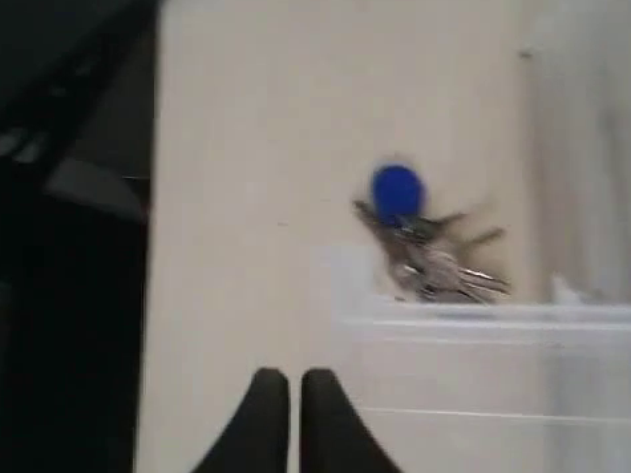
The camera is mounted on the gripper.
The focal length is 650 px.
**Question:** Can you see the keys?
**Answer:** Yes

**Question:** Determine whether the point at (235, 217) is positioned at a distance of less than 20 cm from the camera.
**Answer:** No

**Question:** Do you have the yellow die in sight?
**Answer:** No

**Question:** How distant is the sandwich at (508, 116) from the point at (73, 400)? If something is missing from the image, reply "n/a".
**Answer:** n/a

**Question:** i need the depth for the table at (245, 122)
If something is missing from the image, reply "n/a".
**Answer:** Roughly 39.5 cm

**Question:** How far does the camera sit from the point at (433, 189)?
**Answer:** Roughly 39.5 cm

